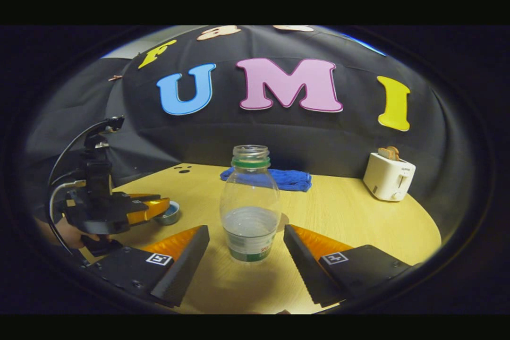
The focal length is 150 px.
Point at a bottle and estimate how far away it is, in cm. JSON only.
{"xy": [250, 204], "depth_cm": 13.4}
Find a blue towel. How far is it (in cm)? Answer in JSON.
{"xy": [293, 180], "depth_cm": 45.6}
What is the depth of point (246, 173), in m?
0.129
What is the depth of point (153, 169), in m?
0.663
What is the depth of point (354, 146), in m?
0.422
